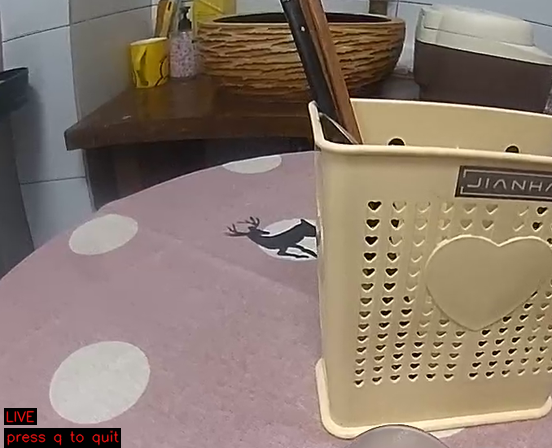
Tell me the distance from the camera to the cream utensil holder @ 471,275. ~0.188 m
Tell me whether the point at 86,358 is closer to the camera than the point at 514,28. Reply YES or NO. YES
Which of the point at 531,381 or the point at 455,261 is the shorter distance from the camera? the point at 455,261
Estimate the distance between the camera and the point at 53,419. ~0.262 m
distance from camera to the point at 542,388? ~0.228 m
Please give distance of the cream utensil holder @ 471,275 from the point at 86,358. ~0.245 m
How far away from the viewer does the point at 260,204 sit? ~0.488 m
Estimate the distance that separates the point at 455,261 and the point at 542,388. ~0.110 m
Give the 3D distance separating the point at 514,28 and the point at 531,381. ~0.629 m
